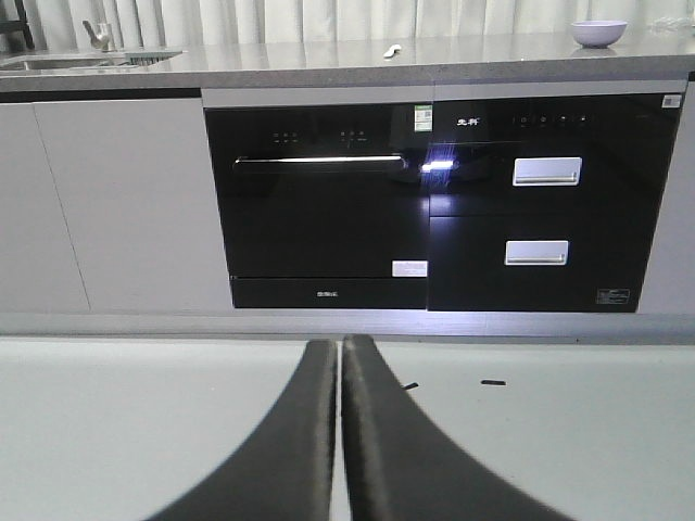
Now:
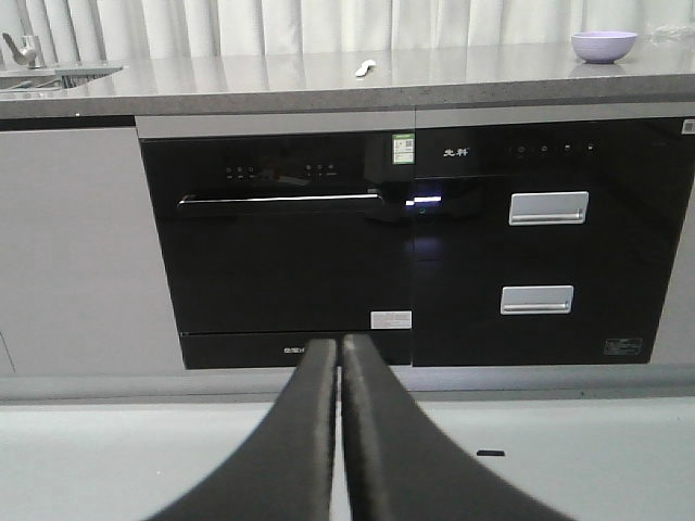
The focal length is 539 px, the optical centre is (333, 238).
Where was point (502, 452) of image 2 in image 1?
[503, 382]
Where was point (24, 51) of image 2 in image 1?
[100, 36]
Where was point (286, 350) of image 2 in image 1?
[319, 293]
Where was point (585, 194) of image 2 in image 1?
[579, 160]
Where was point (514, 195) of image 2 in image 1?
[517, 160]
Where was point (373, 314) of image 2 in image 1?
[394, 263]
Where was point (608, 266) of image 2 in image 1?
[599, 223]
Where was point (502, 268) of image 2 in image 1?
[506, 224]
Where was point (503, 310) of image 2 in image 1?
[507, 262]
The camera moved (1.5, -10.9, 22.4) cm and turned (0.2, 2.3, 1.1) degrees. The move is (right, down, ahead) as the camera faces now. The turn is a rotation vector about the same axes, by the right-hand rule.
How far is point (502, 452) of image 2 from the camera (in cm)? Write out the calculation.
In image 1: (503, 382)
Lens distortion: small
Without the rotation = (503, 382) rotated by (-0.2, -2.3, -1.1) degrees = (482, 379)
Shift in y = 379 - 452 = -73 px
Pixels from centre = 379 - 238 = 141 px
Depth = (focal length * move down - pixels from centre * move ahead) / shift = (539 * (-10.9) - 141 * 22.4) / (-73) = (-5875.1 - 3158.4) / (-73) = -9033.5 / (-73) = 123.7 cm
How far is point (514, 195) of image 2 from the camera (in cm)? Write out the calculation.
In image 1: (517, 160)
Lens distortion: small
Without the rotation = (517, 160) rotated by (-0.2, -2.3, -1.1) degrees = (492, 160)
Shift in y = 160 - 195 = -35 px
Pixels from centre = 160 - 238 = -78 px
Depth = (focal length * move down - pixels from centre * move ahead) / shift = (539 * (-10.9) - (-78) * 22.4) / (-35) = (-5875.1 - (-1747.2)) / (-35) = -4127.9 / (-35) = 117.9 cm
